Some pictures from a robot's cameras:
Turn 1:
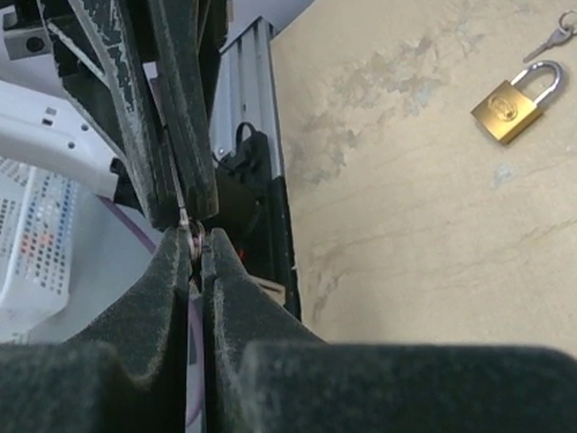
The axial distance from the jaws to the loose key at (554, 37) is 9 inches.
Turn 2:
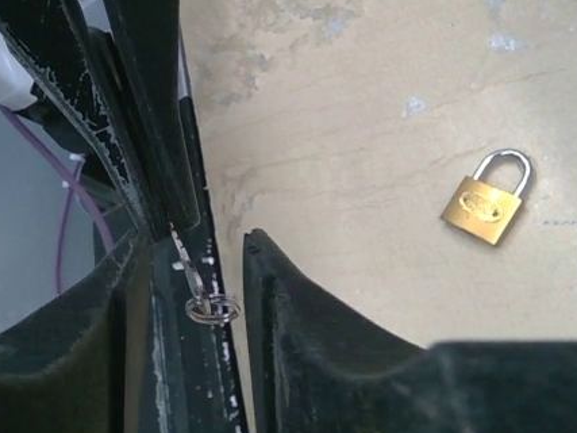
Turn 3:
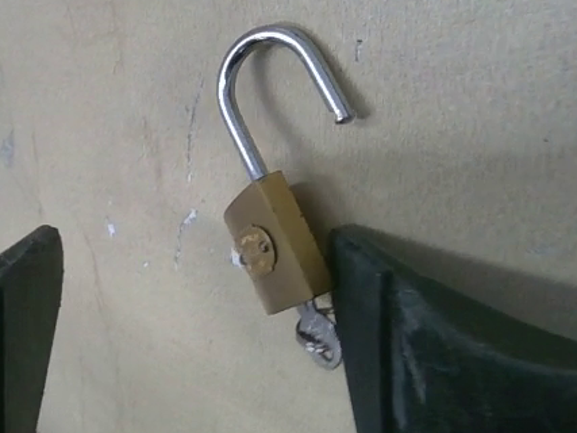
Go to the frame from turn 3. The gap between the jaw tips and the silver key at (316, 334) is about 2 inches.
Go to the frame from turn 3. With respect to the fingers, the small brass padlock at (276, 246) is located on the right.
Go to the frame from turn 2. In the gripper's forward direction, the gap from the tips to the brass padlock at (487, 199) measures 5 inches.
